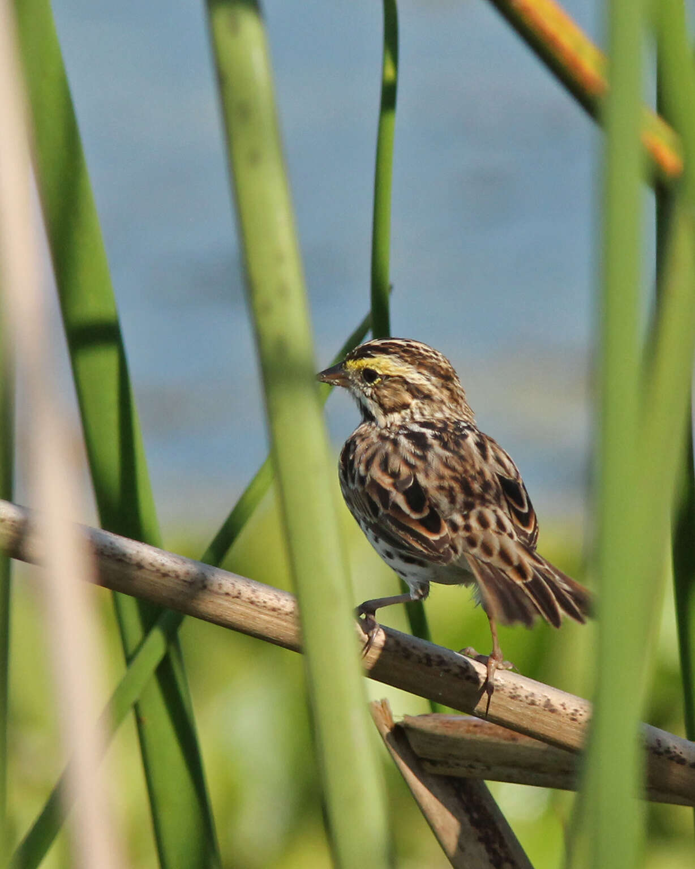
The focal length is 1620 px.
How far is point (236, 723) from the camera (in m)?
0.68
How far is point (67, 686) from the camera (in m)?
0.33
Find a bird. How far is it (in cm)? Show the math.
Position in the image: (442, 495)
Endpoints: (356, 349), (526, 625)
Span in pixels = √((526 - 356)² + (625 - 349)²) = 324 px
Physical span ≈ 11.5 cm
Depth = focal length × physical span / span in pixels = 1620 × 11.5 / 324 = 57.5 cm
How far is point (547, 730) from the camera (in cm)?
44.2
